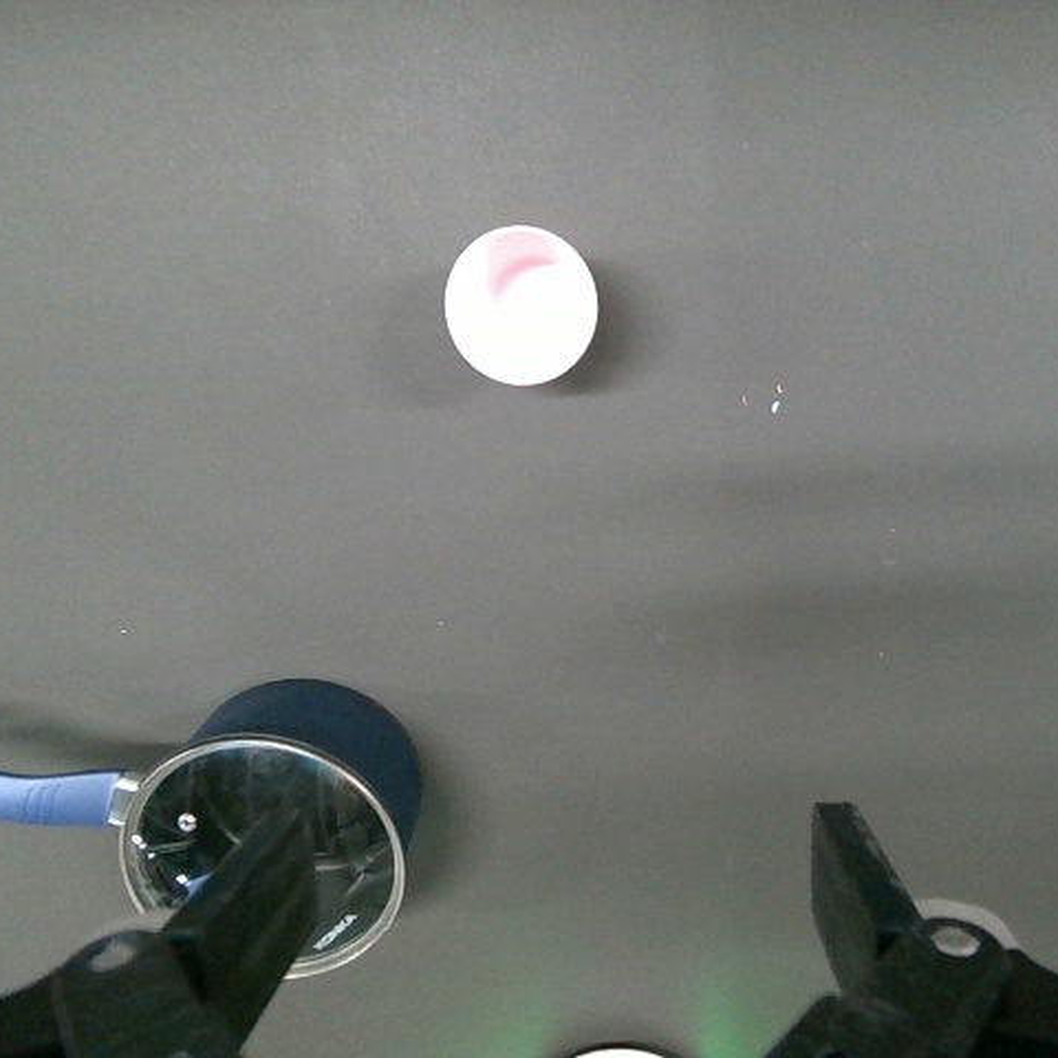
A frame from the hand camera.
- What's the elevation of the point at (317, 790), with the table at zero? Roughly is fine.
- It's 64 millimetres up.
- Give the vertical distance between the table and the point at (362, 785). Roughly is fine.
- Its height is 77 millimetres.
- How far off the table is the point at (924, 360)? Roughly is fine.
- Its height is 0 millimetres.
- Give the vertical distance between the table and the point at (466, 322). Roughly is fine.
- Its height is 54 millimetres.
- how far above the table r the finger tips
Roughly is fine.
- The drop is 380 millimetres.
